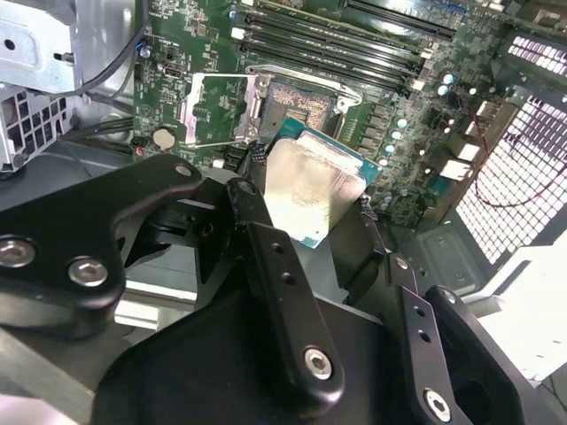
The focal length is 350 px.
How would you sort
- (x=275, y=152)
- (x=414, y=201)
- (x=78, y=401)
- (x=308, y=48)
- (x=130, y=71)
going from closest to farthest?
(x=78, y=401) < (x=275, y=152) < (x=308, y=48) < (x=130, y=71) < (x=414, y=201)

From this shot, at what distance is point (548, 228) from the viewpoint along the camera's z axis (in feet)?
0.726

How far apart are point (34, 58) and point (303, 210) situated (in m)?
0.196

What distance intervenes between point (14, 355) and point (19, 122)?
27.3cm

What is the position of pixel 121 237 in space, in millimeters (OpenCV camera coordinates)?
(-37, 6, 81)

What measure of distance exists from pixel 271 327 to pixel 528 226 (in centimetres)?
24.5

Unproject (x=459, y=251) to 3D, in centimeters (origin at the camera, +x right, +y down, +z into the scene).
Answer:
(14.9, 3.4, 29.4)

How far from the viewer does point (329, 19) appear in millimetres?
268

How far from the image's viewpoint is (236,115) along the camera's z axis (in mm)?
316

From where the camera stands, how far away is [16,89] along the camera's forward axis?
0.249 m

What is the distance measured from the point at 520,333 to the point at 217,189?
26.5 cm

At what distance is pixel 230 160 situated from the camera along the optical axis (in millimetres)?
338

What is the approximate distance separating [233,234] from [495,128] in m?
0.284

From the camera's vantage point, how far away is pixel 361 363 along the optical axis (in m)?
0.075

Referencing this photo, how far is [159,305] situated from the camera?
241 millimetres

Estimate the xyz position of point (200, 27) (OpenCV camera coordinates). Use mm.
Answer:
(-63, -143, 273)

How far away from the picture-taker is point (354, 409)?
2.53 inches

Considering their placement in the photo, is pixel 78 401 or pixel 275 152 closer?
pixel 78 401

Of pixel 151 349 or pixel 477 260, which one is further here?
pixel 477 260

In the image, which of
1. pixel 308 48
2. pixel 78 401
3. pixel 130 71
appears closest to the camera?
pixel 78 401

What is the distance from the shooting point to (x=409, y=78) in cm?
28.4

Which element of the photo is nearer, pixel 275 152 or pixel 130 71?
pixel 275 152
